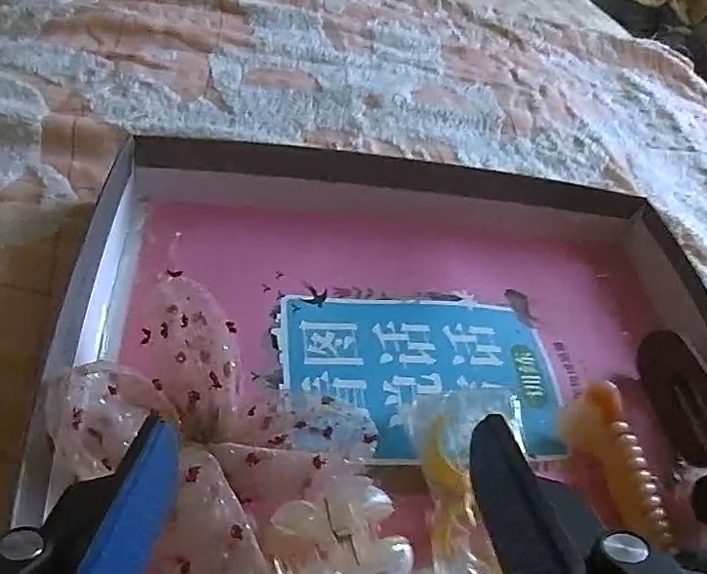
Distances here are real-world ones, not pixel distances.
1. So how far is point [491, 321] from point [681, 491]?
It's about 11.9 centimetres.
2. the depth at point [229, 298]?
Its depth is about 26.0 centimetres.
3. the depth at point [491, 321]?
The camera is 28.0 centimetres from point [491, 321].
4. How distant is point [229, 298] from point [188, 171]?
Roughly 7.3 centimetres in a straight line.
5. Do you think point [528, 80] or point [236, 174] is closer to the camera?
That would be point [236, 174].
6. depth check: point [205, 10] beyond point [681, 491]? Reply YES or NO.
YES
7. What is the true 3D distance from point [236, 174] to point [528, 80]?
My estimate is 34.0 centimetres.
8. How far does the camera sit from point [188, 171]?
I'd estimate 28.6 centimetres.
